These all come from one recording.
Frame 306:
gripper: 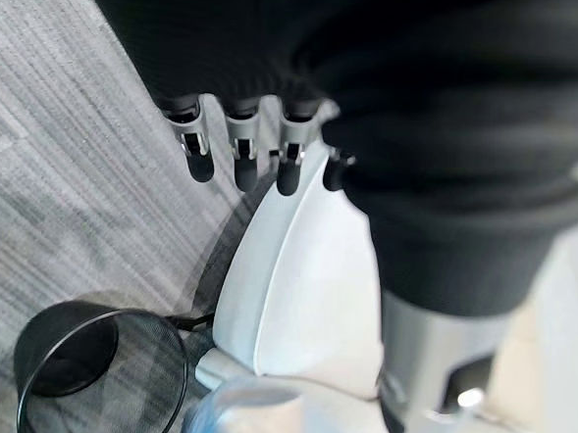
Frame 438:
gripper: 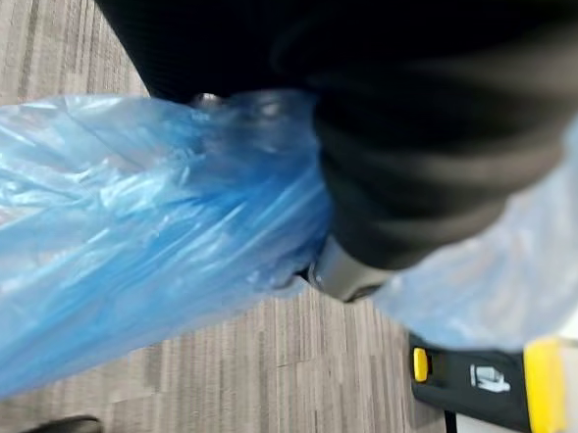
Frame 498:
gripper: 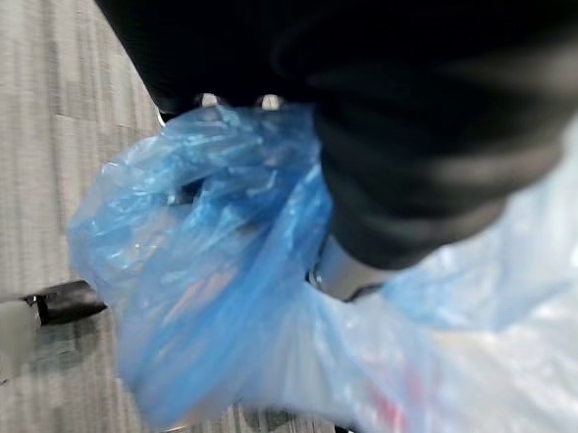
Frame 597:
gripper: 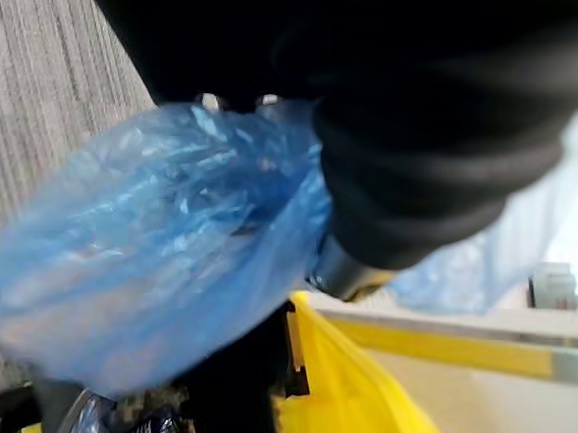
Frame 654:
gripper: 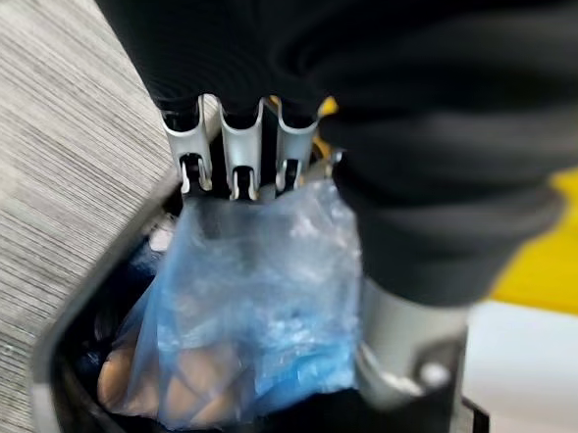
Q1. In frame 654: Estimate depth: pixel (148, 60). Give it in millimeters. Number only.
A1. 71

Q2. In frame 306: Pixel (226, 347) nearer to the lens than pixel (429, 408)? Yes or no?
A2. No.

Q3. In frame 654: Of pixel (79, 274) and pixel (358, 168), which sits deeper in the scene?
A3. pixel (79, 274)

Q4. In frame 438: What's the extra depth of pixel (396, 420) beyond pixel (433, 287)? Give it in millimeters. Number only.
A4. 968

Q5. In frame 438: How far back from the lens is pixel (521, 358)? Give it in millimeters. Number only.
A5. 976

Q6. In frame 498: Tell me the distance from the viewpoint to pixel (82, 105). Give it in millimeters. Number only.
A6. 609

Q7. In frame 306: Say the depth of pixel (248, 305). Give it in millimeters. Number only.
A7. 562

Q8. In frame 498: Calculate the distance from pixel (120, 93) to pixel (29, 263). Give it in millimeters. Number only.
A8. 370

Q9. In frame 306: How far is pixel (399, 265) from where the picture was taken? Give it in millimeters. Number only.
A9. 63

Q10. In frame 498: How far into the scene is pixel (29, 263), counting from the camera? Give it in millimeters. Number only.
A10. 521

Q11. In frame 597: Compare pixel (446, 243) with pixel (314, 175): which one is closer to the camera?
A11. pixel (446, 243)

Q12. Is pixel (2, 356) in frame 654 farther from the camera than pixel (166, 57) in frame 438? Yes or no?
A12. Yes.

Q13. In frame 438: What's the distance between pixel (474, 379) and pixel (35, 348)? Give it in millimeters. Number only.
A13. 1358

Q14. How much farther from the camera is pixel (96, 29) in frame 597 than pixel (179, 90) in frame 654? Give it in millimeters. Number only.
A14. 565

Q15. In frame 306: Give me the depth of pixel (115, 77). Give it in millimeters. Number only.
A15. 611

